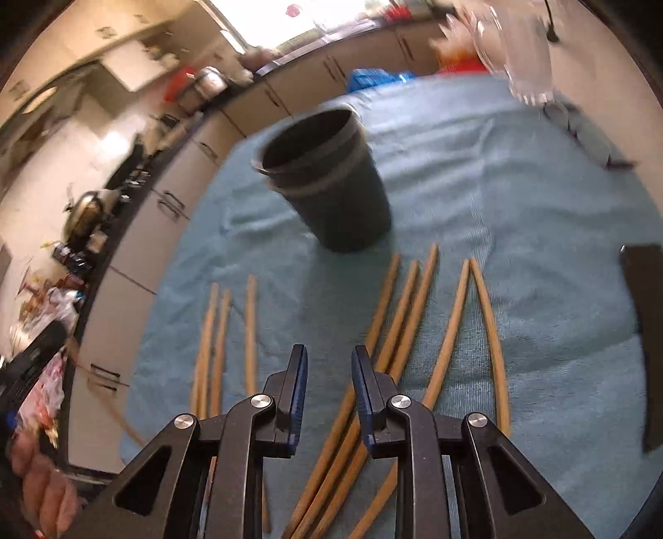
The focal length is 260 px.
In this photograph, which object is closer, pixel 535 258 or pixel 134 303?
pixel 535 258

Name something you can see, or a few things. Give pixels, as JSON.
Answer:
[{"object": "dark flat slab", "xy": [647, 332]}]

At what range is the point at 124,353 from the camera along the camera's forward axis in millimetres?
704

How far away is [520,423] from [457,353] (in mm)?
66

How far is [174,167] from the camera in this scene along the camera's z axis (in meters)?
0.946

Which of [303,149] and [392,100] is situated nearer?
[303,149]

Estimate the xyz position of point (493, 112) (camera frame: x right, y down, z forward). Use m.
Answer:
(0.221, -0.229, 0.223)

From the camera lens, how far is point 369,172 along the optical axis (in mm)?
166

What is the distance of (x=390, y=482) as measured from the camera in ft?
0.382

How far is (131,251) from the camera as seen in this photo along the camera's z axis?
77.0 centimetres

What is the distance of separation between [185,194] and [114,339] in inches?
28.66

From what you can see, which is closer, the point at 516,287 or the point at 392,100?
the point at 516,287

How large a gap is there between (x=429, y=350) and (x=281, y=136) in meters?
0.197

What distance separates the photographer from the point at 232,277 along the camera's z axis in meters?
0.278

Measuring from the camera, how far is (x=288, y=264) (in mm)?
247

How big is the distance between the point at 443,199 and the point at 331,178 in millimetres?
115

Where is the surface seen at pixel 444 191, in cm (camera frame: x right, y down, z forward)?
(10.8, -8.8, 20.6)

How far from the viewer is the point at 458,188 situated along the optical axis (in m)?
0.200
